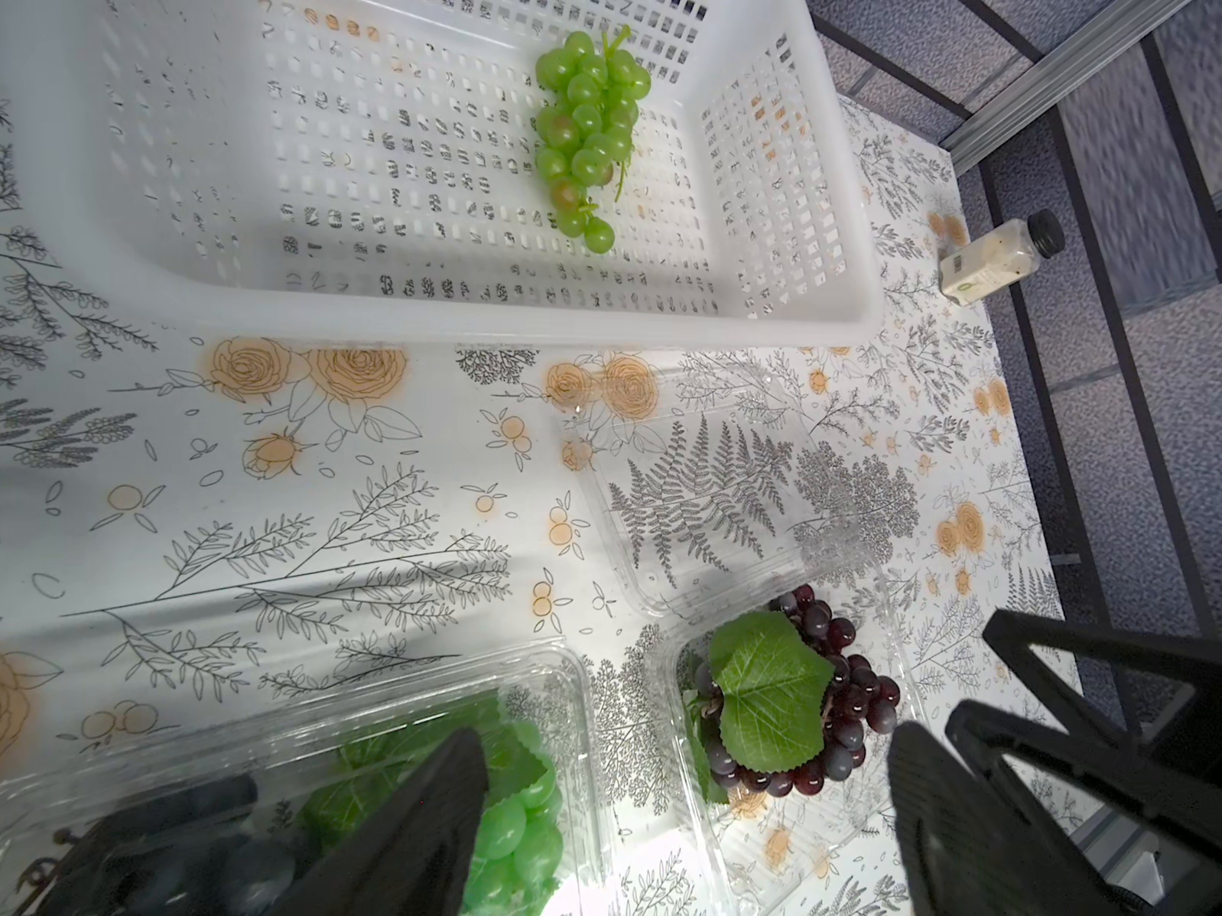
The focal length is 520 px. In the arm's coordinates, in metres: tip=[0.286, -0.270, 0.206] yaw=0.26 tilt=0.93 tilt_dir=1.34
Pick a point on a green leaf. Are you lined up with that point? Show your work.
Green leaf: at (771, 675)
Spot straight below the gripper: (469, 678)
Error right in the image ≈ 0.140 m
Error up in the image ≈ -0.001 m
Image right, in the arm's axes = (cos(yaw), sin(yaw)) = (cos(0.26), sin(0.26)) = (0.966, 0.257)
Image up, in the arm's axes = (-sin(yaw), cos(yaw)) = (-0.257, 0.966)
Move = error right × image right + error up × image up = 0.140 × (0.966, 0.257) + (-0.001) × (-0.257, 0.966) = (0.135, 0.035) m
Goal = tip + move = (0.286, -0.270) + (0.135, 0.035) = (0.421, -0.235) m
Distance to move = √(0.135² + 0.035²) = 0.139 m
Lined up (within 0.02 m)? 0.139 ≥ 0.02, so no
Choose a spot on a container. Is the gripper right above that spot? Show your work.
Container: at (282, 745)
Spot straight below the gripper: (469, 678)
Error right in the image ≈ -0.069 m
Error up in the image ≈ -0.021 m
Image right, in the arm's axes = (cos(yaw), sin(yaw)) = (cos(0.26), sin(0.26)) = (0.966, 0.257)
Image up, in the arm's axes = (-sin(yaw), cos(yaw)) = (-0.257, 0.966)
Move = error right × image right + error up × image up = -0.069 × (0.966, 0.257) + (-0.021) × (-0.257, 0.966) = (-0.061, -0.038) m
Goal = tip + move = (0.286, -0.270) + (-0.061, -0.038) = (0.225, -0.308) m
Distance to move = √((-0.061)² + (-0.038)²) = 0.072 m
Lined up (within 0.02 m)? 0.072 ≥ 0.02, so no
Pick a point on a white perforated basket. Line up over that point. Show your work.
White perforated basket: at (277, 162)
Spot straight below the gripper: (469, 678)
Error right in the image ≈ -0.116 m
Error up in the image ≈ 0.221 m
Image right, in the arm's axes = (cos(yaw), sin(yaw)) = (cos(0.26), sin(0.26)) = (0.966, 0.257)
Image up, in the arm's axes = (-sin(yaw), cos(yaw)) = (-0.257, 0.966)
Move = error right × image right + error up × image up = -0.116 × (0.966, 0.257) + 0.221 × (-0.257, 0.966) = (-0.169, 0.184) m
Goal = tip + move = (0.286, -0.270) + (-0.169, 0.184) = (0.117, -0.086) m
Distance to move = √((-0.169)² + 0.184²) = 0.250 m
Already lined up (within 0.02 m)? 0.250 ≥ 0.02, so no
